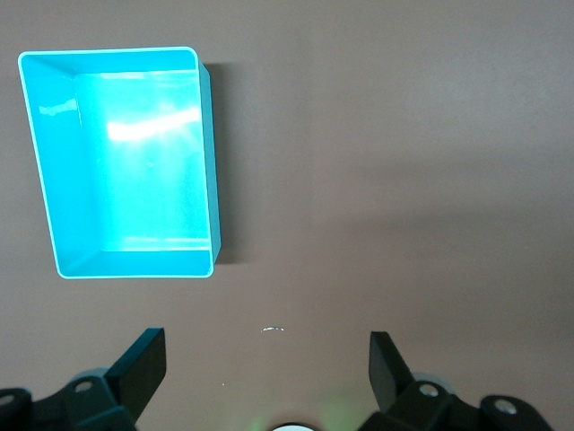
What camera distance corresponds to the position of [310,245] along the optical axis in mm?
614

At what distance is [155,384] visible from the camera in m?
0.140

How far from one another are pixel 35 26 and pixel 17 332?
54.9 centimetres

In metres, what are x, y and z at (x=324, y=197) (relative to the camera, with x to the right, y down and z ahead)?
(0.059, -0.036, 0.594)

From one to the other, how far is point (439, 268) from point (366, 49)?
0.390 m

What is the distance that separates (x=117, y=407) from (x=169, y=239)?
0.551 m

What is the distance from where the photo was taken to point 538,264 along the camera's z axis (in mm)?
614

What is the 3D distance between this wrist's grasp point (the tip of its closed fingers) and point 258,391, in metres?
0.595

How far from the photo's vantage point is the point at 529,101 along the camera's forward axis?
55.0 cm

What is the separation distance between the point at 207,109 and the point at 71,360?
56.2cm

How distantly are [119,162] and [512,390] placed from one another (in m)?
0.848

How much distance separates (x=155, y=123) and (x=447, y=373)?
0.707 metres

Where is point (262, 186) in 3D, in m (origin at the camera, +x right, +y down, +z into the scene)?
(-0.047, -0.056, 0.591)

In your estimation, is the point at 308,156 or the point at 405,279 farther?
the point at 405,279

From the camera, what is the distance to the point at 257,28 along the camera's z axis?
0.533 m

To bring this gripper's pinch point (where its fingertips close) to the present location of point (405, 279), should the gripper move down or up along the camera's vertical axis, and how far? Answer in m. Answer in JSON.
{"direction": "down", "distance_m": 0.047}

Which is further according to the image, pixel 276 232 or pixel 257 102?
pixel 276 232

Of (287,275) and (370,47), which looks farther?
(287,275)

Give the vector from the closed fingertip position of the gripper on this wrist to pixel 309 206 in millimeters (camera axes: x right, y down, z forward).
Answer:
(45, -85, 433)

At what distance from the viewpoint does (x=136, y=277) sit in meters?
0.529

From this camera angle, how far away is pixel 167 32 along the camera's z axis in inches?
21.13

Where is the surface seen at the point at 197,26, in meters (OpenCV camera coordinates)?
(-0.142, -0.298, 0.534)

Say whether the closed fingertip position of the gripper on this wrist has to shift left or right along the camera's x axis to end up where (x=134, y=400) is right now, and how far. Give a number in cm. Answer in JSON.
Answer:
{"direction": "left", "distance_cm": 4.5}

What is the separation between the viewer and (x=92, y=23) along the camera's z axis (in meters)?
0.536

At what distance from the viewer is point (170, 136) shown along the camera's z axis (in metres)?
0.575
